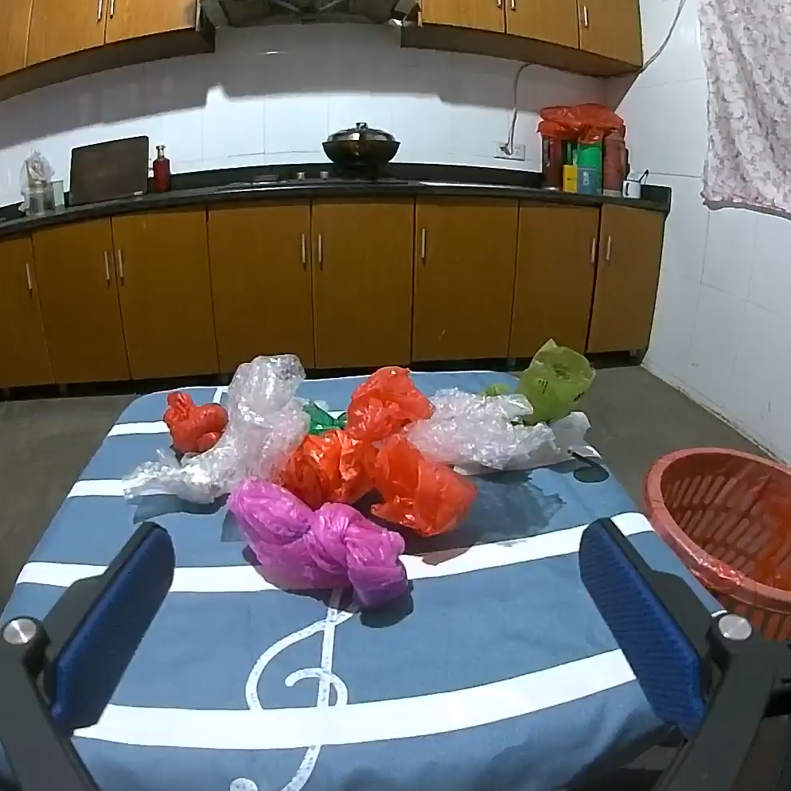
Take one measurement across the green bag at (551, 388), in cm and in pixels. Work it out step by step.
True size ≈ 6.1 cm
Opposite edges: (525, 368), (574, 406)
Size in pixels = √((574 − 525)² + (406 − 368)²) = 62 px
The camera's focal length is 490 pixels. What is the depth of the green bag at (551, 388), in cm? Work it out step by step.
Depth = focal length × true size / size in pixels = 490 × 6.1 / 62 = 48.2 cm
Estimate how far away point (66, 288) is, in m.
1.578
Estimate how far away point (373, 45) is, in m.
1.871
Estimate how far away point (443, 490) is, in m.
0.357
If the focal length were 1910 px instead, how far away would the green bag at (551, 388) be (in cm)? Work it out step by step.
Depth = focal length × true size / size in pixels = 1910 × 6.1 / 62 = 187.9 cm
